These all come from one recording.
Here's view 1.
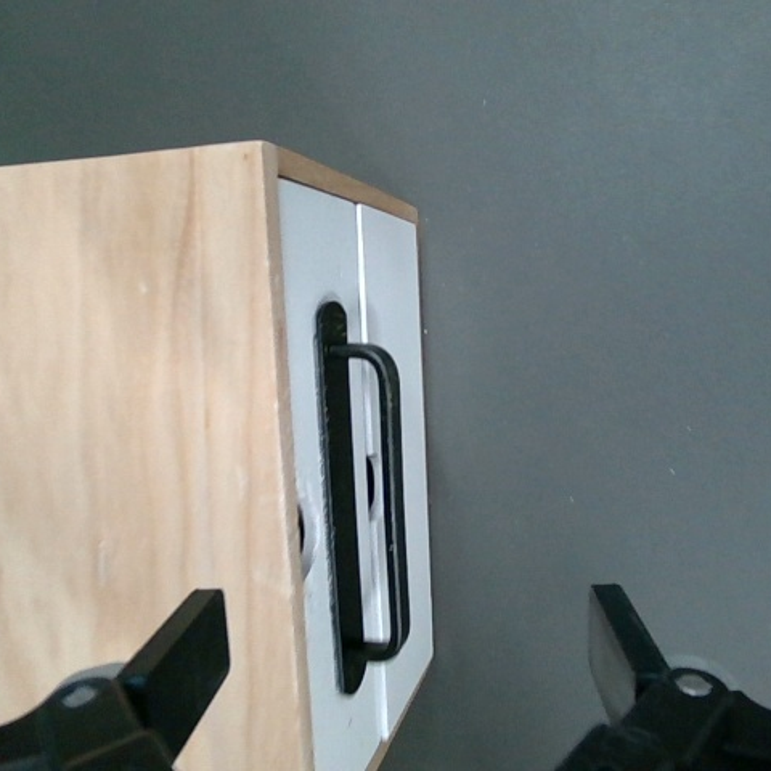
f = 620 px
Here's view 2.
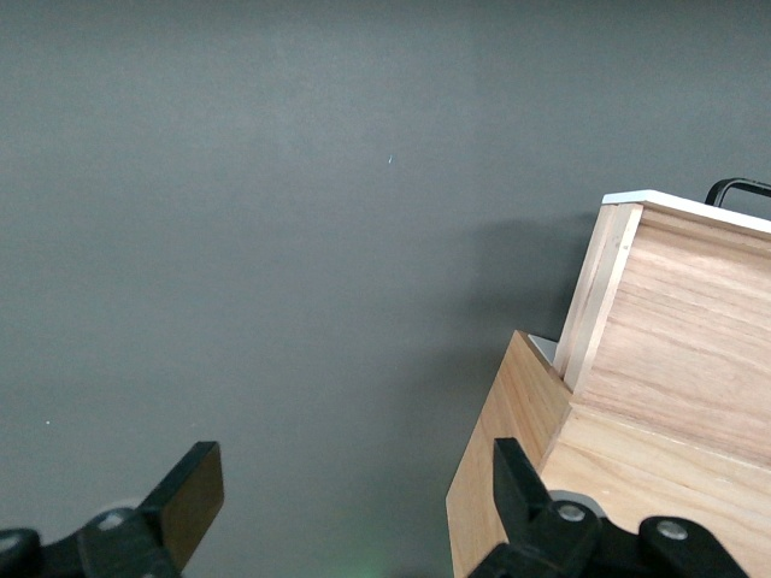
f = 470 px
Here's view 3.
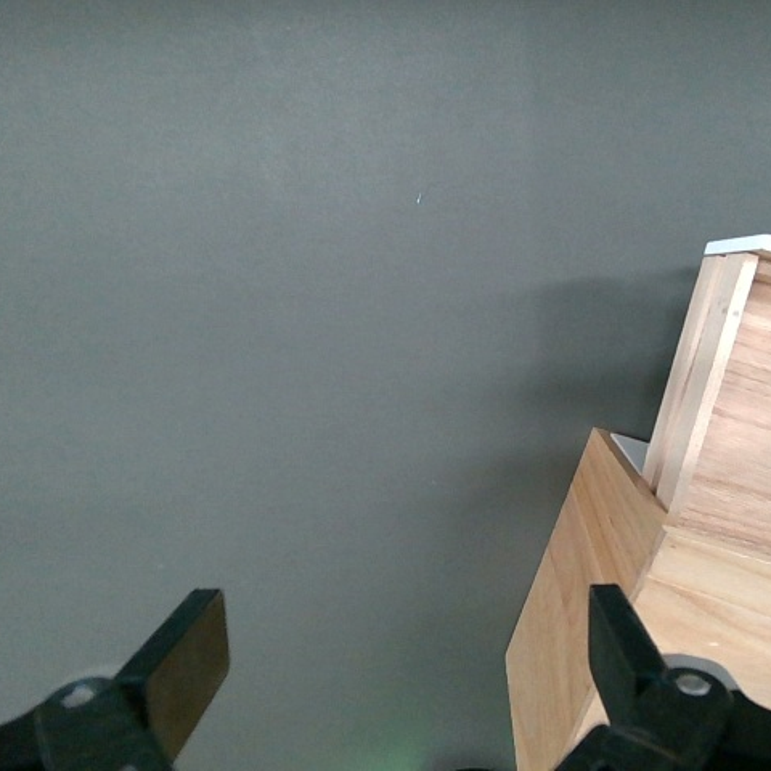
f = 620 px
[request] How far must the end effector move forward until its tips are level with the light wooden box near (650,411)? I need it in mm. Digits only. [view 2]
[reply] 293
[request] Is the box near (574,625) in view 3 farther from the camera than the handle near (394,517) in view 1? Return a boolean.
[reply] true
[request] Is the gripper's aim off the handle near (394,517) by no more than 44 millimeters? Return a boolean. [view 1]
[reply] true
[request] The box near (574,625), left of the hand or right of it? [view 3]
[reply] right
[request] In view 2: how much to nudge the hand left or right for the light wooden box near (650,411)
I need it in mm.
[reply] 270 right
